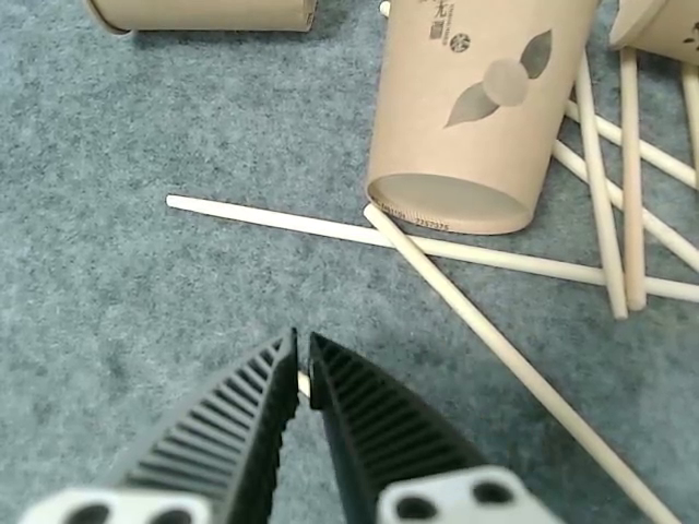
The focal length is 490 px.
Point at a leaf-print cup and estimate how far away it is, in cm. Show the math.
Position in the image: (481, 108)
Edges: (379, 94), (560, 121)
Size in the image = sqrt((560 - 379)^2 + (121 - 94)^2) = 183 px
Real size ≈ 5.2 cm
Depth = focal length * real size / size in the image = 490 * 5.2 / 183 = 13.9 cm
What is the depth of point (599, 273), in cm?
16.1
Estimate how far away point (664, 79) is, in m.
0.192
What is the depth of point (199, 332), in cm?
16.6
